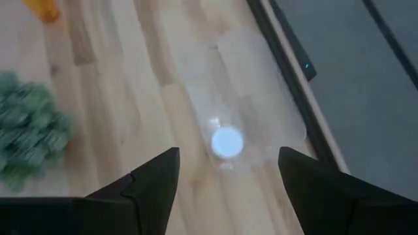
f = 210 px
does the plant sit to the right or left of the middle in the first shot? Left
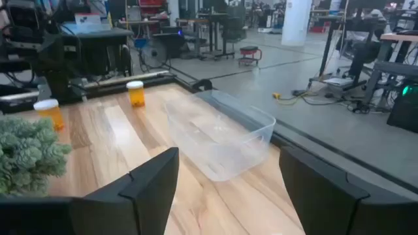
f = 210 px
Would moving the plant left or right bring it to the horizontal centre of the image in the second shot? Right
